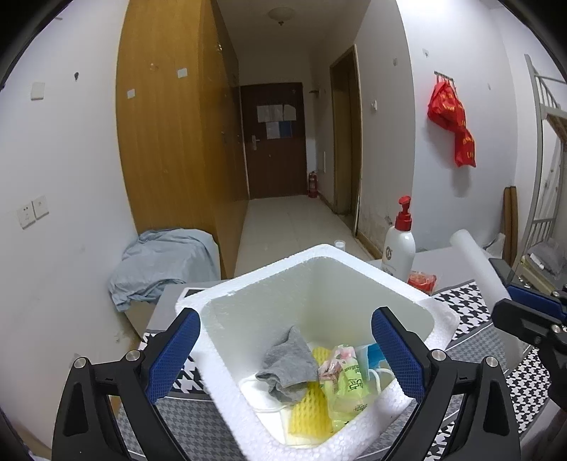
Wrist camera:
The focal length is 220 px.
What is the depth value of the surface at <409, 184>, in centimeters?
About 123.7 cm
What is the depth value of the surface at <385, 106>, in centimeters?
About 127.6 cm
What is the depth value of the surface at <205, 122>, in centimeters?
About 110.5 cm
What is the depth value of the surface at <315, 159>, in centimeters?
About 355.0 cm
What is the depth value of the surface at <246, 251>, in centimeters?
About 214.7 cm
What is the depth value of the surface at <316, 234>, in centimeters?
About 240.9 cm
